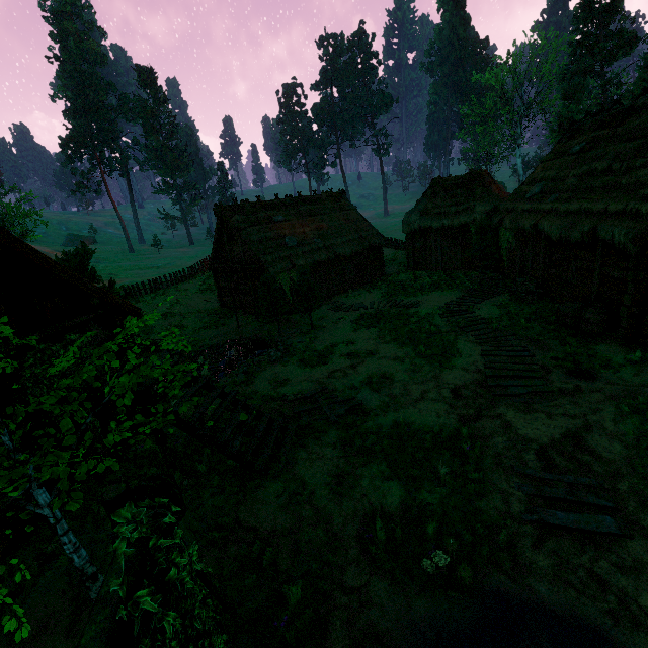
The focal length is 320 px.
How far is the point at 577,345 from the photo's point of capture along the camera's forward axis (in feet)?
35.0

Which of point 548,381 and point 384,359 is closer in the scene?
point 548,381

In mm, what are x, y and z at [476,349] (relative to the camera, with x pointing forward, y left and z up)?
(11578, -5445, -923)

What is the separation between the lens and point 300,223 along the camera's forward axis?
24719 millimetres

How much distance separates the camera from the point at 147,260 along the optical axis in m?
55.0

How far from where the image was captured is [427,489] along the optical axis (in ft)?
19.6

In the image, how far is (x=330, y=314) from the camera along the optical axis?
810 inches

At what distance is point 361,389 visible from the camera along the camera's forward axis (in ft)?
33.5

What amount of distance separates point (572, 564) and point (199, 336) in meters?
20.6

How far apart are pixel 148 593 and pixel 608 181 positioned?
1694 cm

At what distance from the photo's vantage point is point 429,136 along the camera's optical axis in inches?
3002

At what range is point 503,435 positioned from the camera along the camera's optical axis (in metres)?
7.22

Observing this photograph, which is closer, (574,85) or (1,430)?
(1,430)

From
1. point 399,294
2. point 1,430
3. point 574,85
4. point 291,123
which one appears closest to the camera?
point 1,430

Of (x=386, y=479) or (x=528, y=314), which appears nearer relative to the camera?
(x=386, y=479)

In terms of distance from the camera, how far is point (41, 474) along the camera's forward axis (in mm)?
3521

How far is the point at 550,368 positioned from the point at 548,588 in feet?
22.6

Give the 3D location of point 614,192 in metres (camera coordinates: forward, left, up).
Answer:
(11.52, -10.32, 4.66)

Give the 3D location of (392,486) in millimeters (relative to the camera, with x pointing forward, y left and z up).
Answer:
(6336, -1336, -3178)

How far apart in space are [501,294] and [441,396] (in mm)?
10390

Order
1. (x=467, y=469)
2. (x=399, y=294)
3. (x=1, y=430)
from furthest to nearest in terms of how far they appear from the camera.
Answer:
(x=399, y=294), (x=467, y=469), (x=1, y=430)

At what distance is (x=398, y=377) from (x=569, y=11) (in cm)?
11651

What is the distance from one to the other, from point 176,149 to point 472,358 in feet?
245
